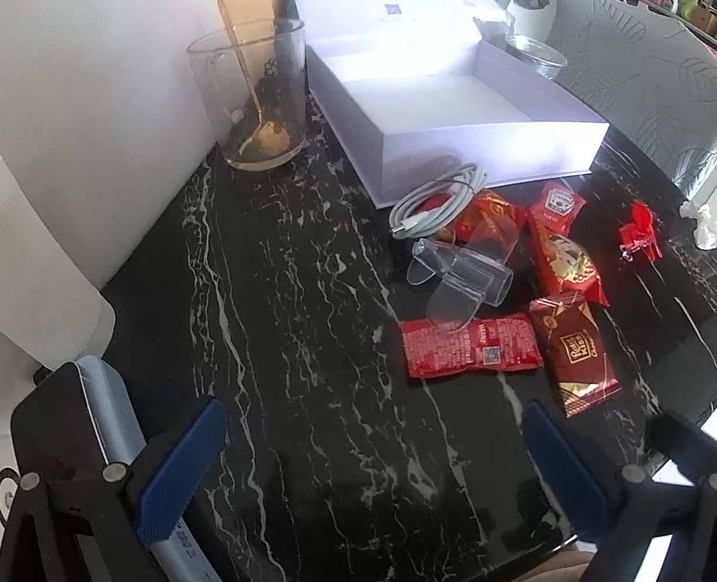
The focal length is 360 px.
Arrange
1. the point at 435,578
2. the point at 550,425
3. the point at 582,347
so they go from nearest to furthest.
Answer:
1. the point at 550,425
2. the point at 435,578
3. the point at 582,347

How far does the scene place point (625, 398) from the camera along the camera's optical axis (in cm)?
15.6

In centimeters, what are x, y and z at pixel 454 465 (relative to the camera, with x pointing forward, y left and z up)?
(14.8, -4.4, -8.2)

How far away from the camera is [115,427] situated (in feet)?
0.397

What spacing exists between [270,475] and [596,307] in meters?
0.213

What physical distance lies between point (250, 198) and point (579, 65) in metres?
0.588

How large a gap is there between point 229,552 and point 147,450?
0.315 ft

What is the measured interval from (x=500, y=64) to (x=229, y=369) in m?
0.407

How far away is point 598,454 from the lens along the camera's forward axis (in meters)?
0.066

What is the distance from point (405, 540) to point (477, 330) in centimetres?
11.1

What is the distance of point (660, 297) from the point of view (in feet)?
0.630

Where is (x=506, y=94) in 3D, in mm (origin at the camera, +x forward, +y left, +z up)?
(332, -165, 225)

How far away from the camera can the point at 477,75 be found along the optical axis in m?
0.363

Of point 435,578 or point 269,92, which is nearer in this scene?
point 435,578

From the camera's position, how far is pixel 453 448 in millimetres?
152

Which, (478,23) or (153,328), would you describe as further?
(478,23)

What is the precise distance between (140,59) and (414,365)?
280 millimetres

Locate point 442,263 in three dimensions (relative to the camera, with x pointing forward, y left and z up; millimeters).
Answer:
(190, -46, 15)

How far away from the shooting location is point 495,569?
4.60 inches

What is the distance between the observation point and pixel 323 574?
11.8 centimetres

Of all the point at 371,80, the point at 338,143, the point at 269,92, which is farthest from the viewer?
the point at 371,80

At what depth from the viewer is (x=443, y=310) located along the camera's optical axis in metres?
0.181

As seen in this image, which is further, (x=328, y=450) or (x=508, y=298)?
(x=508, y=298)
